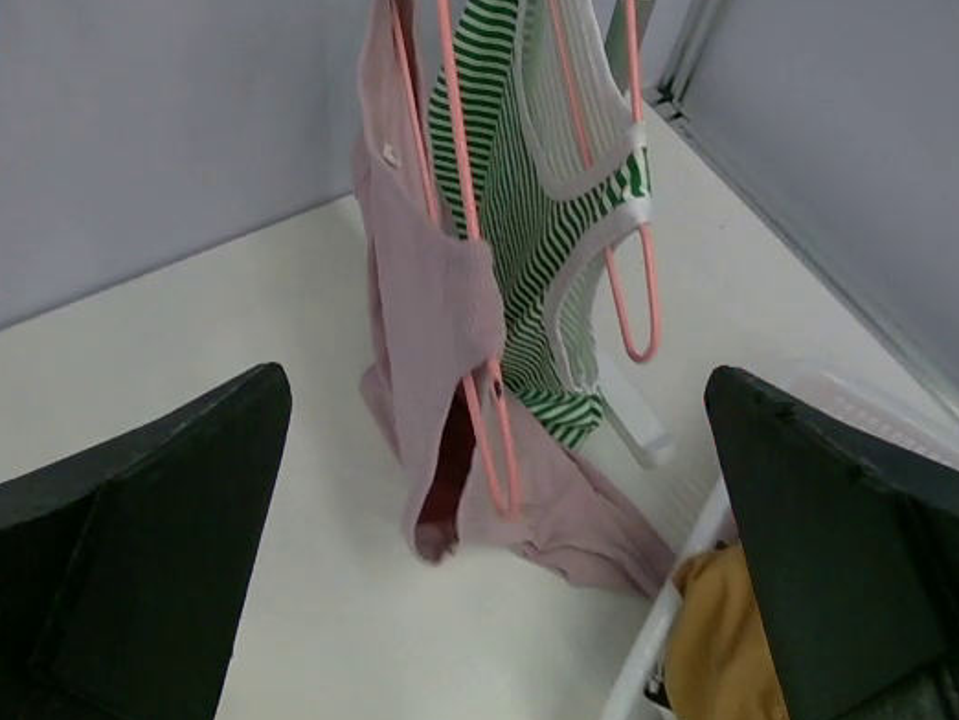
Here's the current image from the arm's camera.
- Lateral shift needed to align the end effector with the brown cloth located at [721, 675]? [cm] Return JSON. Count left as positive.
- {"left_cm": -12.3}
- How far in the gripper's pointing direction does the brown cloth located at [721, 675] lie beyond the fingertips? [cm] Return JSON.
- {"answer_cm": 1.8}
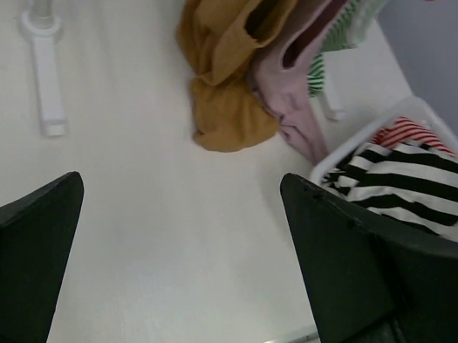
- Lateral shift needed to align the end effector with the brown cloth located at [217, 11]? [cm] Return JSON. Count left as positive.
- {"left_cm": -4.2}
- How far in the gripper's pointing direction does the brown cloth lie beyond the fingertips? [cm] Return JSON.
- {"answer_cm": 38.4}
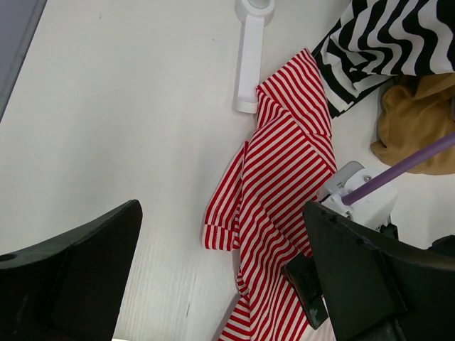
- Lateral shift needed to align the end effector with the brown cloth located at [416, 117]? [cm] Return JSON. Count left as positive.
- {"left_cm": -28.5}
- How far in the gripper's pointing direction does the brown cloth lie beyond the fingertips? [cm] Return JSON.
- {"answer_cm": 25.3}
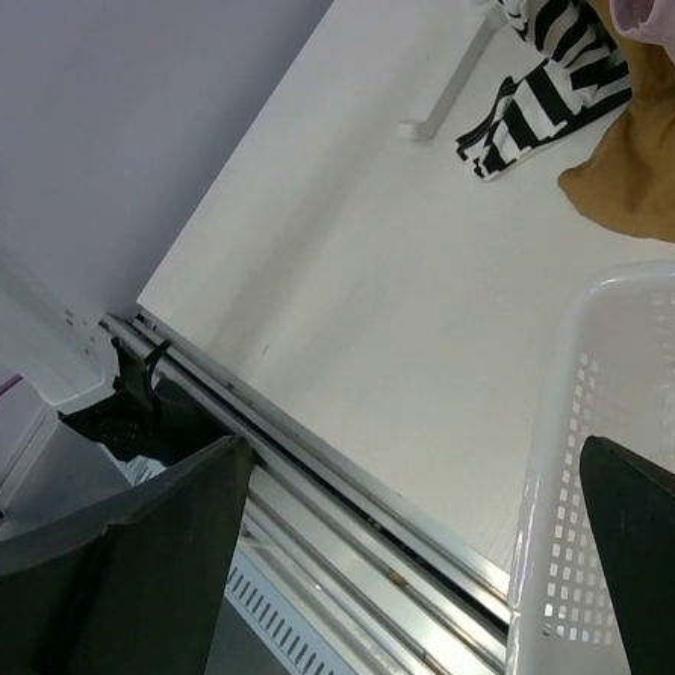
- Lateral shift needed to align the end effector with the brown cloth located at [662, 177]? [cm] Return JSON. Count left as positive.
- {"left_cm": -18.6}
- How far in the gripper's pointing direction does the brown cloth lie beyond the fingertips? [cm] Return JSON.
- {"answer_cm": 31.7}
